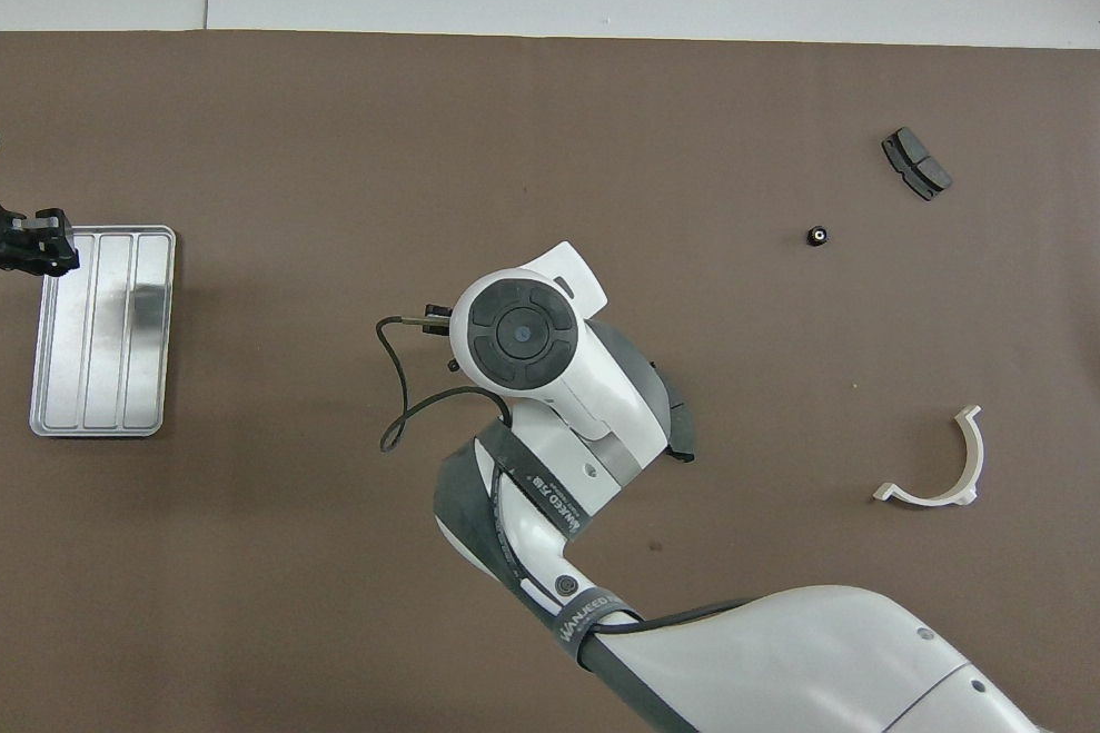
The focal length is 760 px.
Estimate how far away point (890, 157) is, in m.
0.91
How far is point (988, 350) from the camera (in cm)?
88.4
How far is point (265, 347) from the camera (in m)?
0.88
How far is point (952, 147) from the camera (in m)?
0.92
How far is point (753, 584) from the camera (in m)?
0.85
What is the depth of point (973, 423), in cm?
85.5
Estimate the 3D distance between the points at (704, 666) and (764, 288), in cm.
56.9
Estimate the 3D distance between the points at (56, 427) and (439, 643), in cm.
49.1
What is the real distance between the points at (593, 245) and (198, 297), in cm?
46.2
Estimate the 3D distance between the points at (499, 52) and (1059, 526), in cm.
84.4
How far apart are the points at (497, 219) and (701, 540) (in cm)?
43.3
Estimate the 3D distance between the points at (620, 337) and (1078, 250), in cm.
69.6
